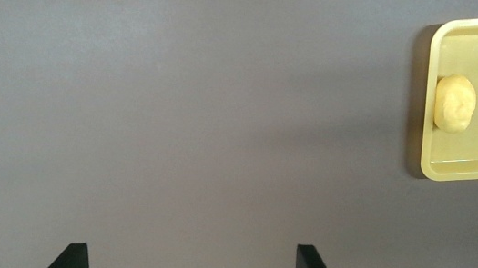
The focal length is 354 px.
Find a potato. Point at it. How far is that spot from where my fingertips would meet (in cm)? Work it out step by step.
Where the fingertips would meet: pixel (192, 267), depth: about 16.4 cm
Potato: pixel (454, 103), depth: about 54.5 cm
Forward = object depth - fingertip depth = 54.5 - 16.4 = 38.1 cm
Right of the fingertips: about 38.4 cm
Down from the fingertips: about -11.2 cm
Distance = sqrt(forward^2 + right^2 + down^2) = sqrt(38.1^2 + 38.4^2 + (-11.2)^2) = 55.2 cm
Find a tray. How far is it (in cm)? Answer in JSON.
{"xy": [467, 165], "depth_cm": 60.2}
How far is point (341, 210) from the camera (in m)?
0.633
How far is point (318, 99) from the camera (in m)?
0.590
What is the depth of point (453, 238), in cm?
63.7
